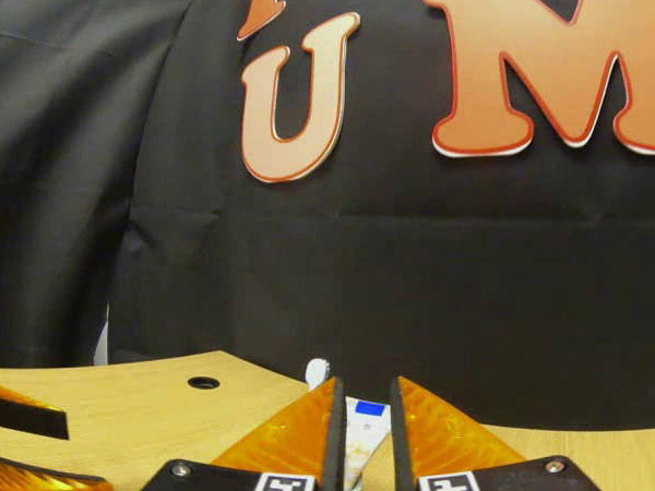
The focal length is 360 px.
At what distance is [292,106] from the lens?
55.5cm

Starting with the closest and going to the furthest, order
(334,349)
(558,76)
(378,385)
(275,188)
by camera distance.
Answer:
(558,76)
(378,385)
(334,349)
(275,188)

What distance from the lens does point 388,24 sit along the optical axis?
16.44 inches

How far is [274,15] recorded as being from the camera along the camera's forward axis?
607 millimetres

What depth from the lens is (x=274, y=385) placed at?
0.539 m

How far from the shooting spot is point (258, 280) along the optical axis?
61.5 centimetres

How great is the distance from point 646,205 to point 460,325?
0.267 metres

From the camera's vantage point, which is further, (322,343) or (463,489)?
(322,343)

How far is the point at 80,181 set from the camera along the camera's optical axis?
26.80 inches

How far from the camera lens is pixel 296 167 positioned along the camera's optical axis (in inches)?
21.45

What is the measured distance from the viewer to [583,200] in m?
0.285

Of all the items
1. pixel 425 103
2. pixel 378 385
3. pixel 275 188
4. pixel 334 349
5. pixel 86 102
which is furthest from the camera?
pixel 86 102

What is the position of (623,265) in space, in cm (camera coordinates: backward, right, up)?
(-26.1, 30.0, -2.8)

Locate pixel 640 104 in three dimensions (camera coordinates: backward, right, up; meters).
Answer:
(-0.219, 0.317, 0.164)

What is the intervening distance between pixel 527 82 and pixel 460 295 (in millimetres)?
294

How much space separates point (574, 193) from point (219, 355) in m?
0.686

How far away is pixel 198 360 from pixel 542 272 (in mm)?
613

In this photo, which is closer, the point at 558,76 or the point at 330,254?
the point at 558,76

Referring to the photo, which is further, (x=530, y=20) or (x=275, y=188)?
(x=275, y=188)

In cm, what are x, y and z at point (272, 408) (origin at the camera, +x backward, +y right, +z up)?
(-45.3, -8.5, -26.8)

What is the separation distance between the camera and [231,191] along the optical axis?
0.669 metres

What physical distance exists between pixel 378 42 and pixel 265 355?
2.050 ft

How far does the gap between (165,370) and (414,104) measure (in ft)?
2.065
